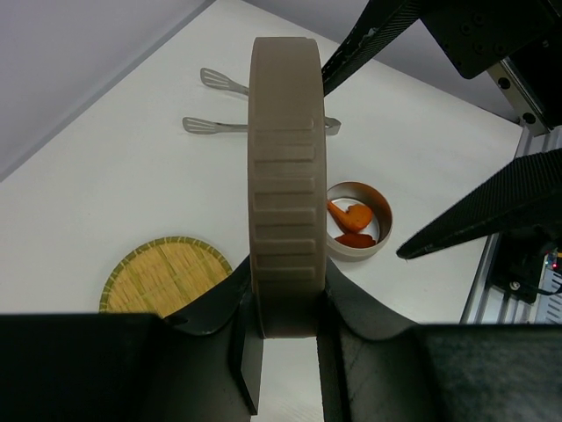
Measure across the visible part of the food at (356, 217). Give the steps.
True span ≈ 5.7 cm
Edge pixels: (333, 216), (371, 219)
Span in pixels = √((371 - 333)² + (219 - 216)²) = 38 px
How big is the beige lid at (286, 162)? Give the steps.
True span ≈ 9.2 cm
Edge pixels: (284, 38), (290, 336)
Span in pixels = √((290 - 284)² + (336 - 38)²) = 298 px
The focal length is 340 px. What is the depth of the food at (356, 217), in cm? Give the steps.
Distance = focal length · true span / span in pixels = 340 · 5.7 / 38 = 51.0 cm
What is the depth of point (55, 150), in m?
0.56
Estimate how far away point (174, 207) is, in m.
0.53
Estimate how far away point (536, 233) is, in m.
0.49
